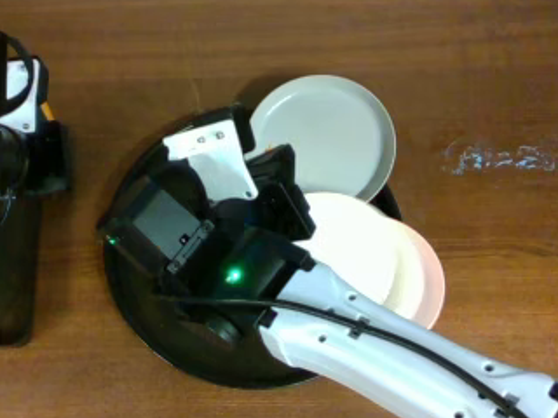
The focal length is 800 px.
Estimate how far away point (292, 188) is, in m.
0.647
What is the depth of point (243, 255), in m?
0.548
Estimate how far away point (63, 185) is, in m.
0.718
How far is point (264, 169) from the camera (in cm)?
66.2
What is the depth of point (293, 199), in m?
0.647
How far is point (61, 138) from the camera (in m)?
0.718
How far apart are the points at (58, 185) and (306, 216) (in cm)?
22.7
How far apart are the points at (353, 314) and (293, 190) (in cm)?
17.2
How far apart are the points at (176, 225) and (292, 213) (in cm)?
12.1
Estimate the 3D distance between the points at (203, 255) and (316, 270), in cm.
9.6
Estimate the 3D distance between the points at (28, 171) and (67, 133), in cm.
5.5
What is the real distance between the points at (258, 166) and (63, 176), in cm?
18.0
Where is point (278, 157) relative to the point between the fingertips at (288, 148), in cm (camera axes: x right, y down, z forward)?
-1.2, 1.1, -3.5
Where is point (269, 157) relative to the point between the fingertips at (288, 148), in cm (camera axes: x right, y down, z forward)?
-2.2, 1.3, -5.7
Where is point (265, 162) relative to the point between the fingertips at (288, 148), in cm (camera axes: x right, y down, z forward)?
-2.6, 1.9, -7.1
